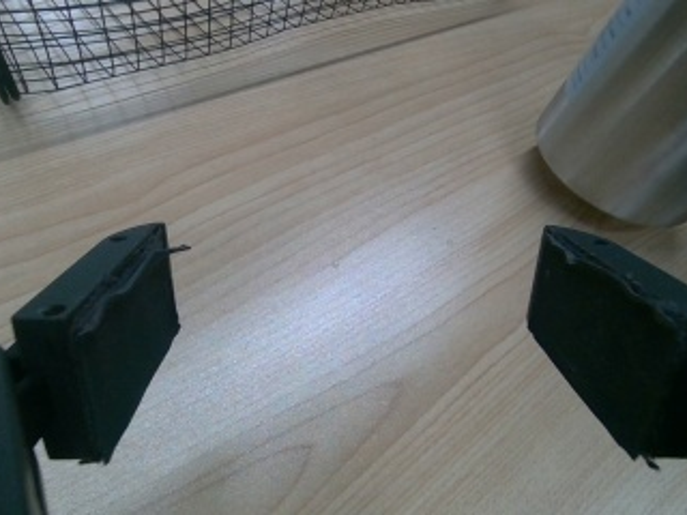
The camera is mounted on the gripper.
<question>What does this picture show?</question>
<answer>It shows a gripper's two dark fingers over a light wooden surface, with a silvery metal cylindrical object and some black wire mesh near the top.</answer>
<question>distance from camera to the point at (505, 486)?</question>
<answer>Approximately 153 mm</answer>
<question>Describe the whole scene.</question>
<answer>Two dark gripper fingers reach in from the left and right over a light wood-grain surface. A silvery metal cylindrical object is in the upper right, and black wire mesh runs along the top left. The middle of the surface between the fingers is empty, with a soft glare on it.</answer>
<question>What's nearer the camera in this picture, the point at (59, 350) or the point at (458, 355)?</question>
<answer>The point at (59, 350)</answer>
<question>Which is more close to camera, the basket @ (138, 33) or the point at (308, 337)?</question>
<answer>The point at (308, 337)</answer>
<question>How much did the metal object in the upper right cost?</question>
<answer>Can't tell from the photo.</answer>
<question>Quick one: depth of the tumbler @ (664, 119)?</question>
<answer>Approximately 184 mm</answer>
